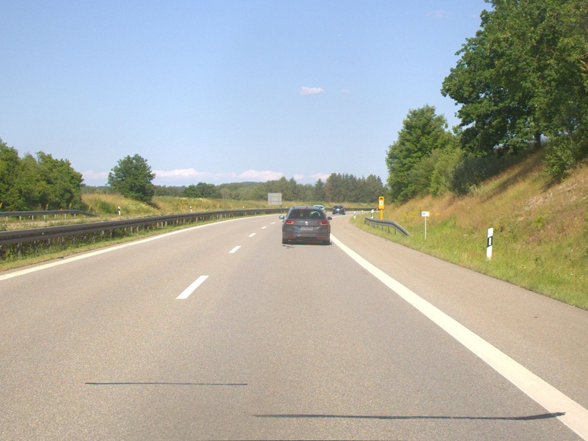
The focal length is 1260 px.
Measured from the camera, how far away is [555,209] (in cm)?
4919

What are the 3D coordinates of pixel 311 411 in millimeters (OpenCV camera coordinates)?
(122, 1371, 9094)

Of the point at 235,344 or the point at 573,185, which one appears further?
the point at 573,185

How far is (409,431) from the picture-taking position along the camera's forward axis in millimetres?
8336

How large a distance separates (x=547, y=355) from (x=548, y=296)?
8.48m

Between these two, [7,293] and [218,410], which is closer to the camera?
[218,410]

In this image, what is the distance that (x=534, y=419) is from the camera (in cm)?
906

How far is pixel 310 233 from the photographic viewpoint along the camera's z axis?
146 ft

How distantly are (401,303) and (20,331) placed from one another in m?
6.86

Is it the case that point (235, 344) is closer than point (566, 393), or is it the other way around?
point (566, 393)

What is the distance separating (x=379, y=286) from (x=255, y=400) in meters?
13.1

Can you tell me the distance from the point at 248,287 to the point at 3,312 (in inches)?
243

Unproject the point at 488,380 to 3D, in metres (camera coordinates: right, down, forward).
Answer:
(1.69, 1.38, 10.92)

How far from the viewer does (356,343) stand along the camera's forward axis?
533 inches

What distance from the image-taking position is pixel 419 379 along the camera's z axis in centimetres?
1079

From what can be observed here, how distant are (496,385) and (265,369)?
2068mm

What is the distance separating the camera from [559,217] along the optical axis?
4597 centimetres

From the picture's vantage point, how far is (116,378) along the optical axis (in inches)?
414

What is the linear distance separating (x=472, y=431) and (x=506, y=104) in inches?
2690

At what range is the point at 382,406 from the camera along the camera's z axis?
9.31 m

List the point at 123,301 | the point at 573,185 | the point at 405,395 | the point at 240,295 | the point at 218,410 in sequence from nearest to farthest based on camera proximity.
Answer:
the point at 218,410 → the point at 405,395 → the point at 123,301 → the point at 240,295 → the point at 573,185

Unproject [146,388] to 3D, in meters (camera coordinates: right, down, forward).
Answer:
(-1.18, 1.33, 10.07)

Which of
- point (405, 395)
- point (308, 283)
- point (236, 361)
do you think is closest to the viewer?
point (405, 395)
